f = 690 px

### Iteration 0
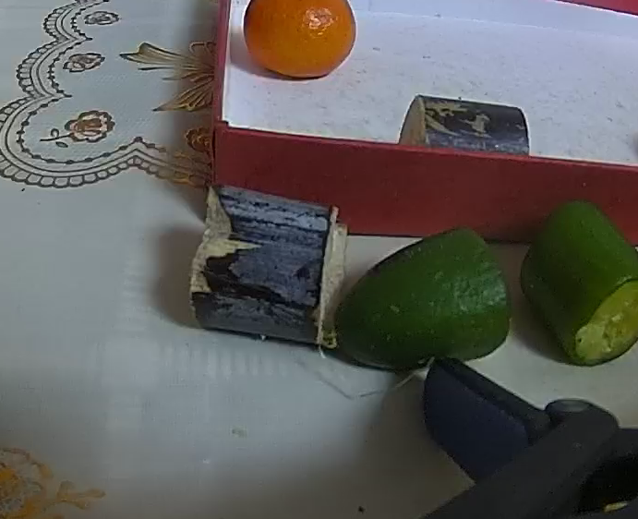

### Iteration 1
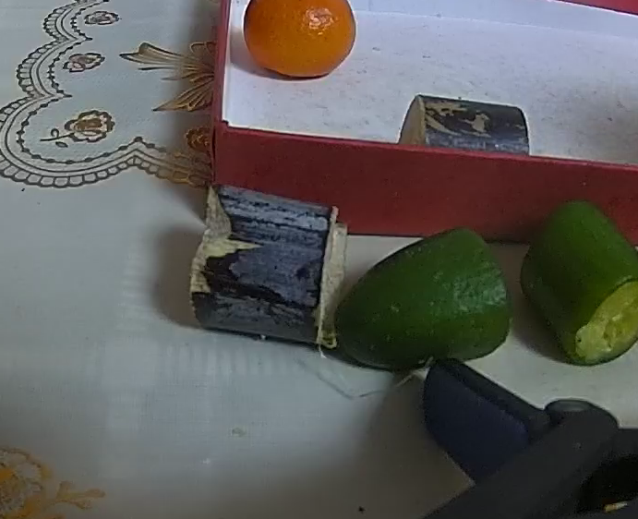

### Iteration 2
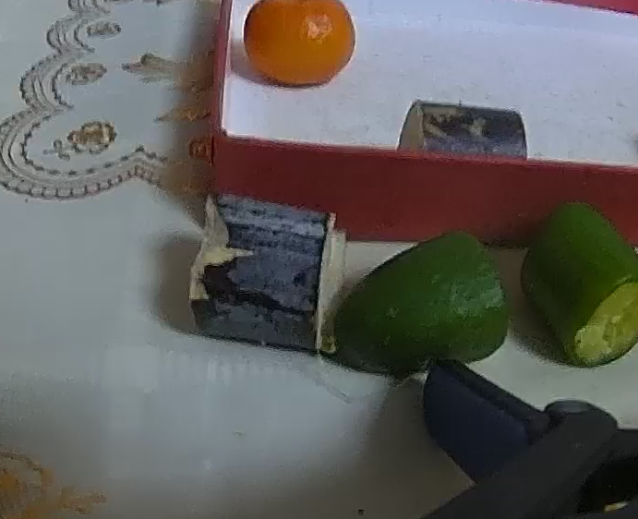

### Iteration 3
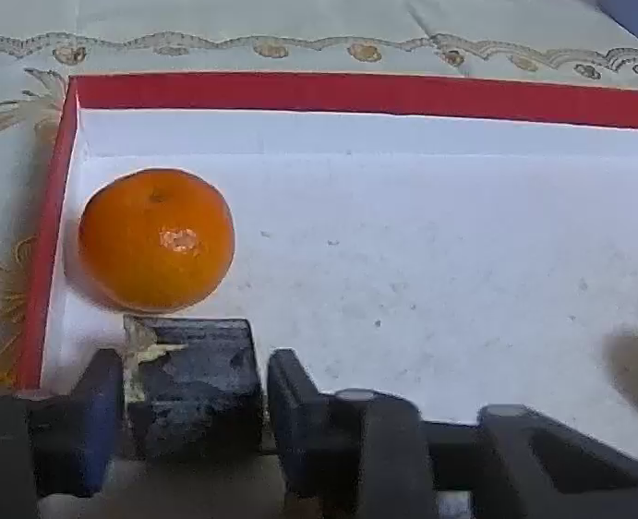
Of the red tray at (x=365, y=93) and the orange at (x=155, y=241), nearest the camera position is the orange.
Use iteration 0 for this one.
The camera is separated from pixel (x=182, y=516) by 13 cm.
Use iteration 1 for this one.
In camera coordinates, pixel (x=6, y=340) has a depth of 15 cm.
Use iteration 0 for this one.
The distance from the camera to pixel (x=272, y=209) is 16 cm.
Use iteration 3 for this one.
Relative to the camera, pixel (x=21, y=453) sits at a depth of 8 cm.
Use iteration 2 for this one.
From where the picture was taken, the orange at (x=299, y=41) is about 25 cm away.
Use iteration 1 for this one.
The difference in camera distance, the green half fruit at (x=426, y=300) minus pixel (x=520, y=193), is -4 cm.
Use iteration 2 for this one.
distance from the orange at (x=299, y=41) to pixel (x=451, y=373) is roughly 16 cm
